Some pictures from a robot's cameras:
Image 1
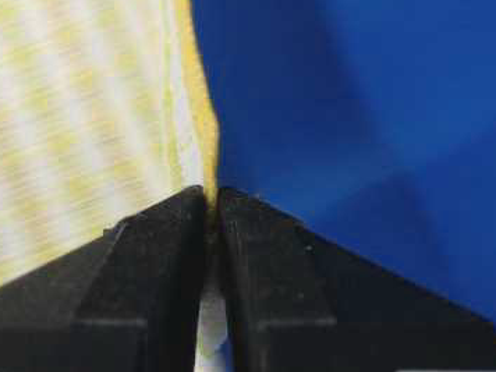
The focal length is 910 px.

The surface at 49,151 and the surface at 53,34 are thirty millimetres apart.
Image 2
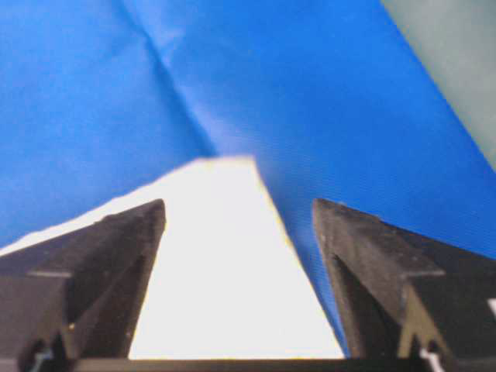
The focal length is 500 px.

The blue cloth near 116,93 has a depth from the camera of three hundred millimetres.
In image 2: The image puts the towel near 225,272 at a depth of two hundred fifty-seven millimetres.
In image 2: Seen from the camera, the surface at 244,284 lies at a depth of two hundred fifty-four millimetres.
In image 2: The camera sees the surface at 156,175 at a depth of two hundred seventy-nine millimetres.
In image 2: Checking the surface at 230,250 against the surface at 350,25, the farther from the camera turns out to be the surface at 350,25.
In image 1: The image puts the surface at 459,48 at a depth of two hundred thirty-six millimetres.
